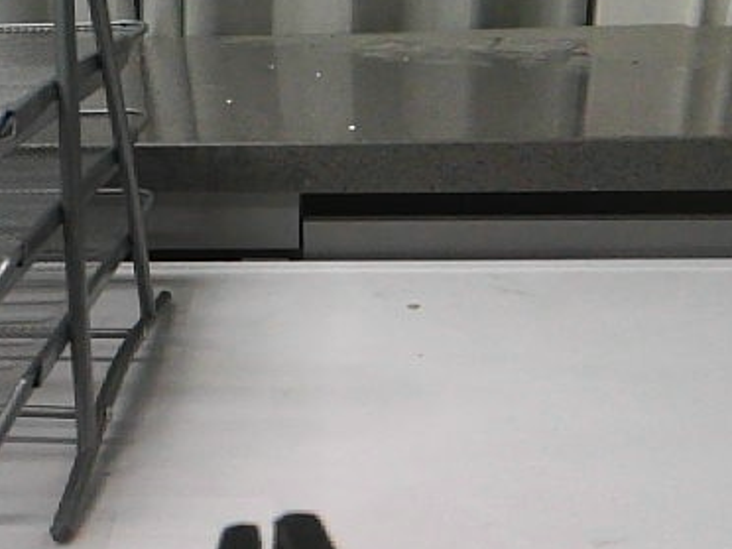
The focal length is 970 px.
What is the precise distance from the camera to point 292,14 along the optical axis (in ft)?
4.473

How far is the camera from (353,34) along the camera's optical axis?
1296 millimetres

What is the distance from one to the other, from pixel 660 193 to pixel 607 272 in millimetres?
75

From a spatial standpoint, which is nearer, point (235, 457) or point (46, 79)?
point (46, 79)

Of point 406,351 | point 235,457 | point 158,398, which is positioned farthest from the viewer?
point 406,351

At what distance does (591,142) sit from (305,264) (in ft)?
0.733

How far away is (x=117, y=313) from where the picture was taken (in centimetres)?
62.8

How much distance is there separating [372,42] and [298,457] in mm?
833

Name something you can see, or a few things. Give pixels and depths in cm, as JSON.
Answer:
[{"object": "rack", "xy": [61, 233], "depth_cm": 45.1}]

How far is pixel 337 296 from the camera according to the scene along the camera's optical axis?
69.0 centimetres

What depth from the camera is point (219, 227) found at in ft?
2.467

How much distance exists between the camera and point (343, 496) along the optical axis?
463 millimetres

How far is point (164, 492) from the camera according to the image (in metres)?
0.462

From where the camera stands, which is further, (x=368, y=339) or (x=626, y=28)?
(x=626, y=28)

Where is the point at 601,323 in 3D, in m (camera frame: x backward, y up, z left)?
(-0.653, -0.033, -0.152)

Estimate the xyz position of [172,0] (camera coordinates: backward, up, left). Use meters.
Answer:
(-1.309, 0.367, 0.261)

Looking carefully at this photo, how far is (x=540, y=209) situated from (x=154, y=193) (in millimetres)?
298

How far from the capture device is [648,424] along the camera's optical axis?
1.757 ft
